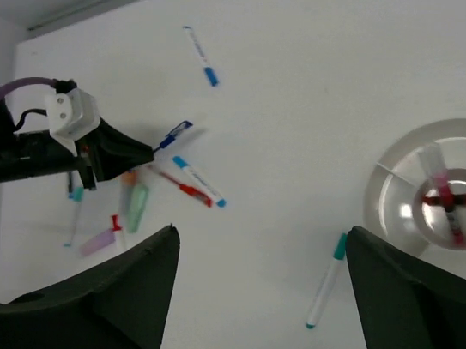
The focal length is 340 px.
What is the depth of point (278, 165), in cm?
44.9
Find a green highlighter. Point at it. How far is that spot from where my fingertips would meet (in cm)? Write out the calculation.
Where the fingertips would meet: at (262, 233), depth ≈ 14.9 cm
Green highlighter: at (139, 195), depth ≈ 56.9 cm
Forward = object depth − fingertip depth = 56.9 − 14.9 = 42.0 cm
Right of the fingertips ≈ -21.6 cm
Down from the fingertips ≈ -0.3 cm
Total distance = √(forward² + right² + down²) = √(42.0² + (-21.6)² + (-0.3)²) = 47.2 cm
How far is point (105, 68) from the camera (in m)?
0.66
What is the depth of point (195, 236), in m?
0.51
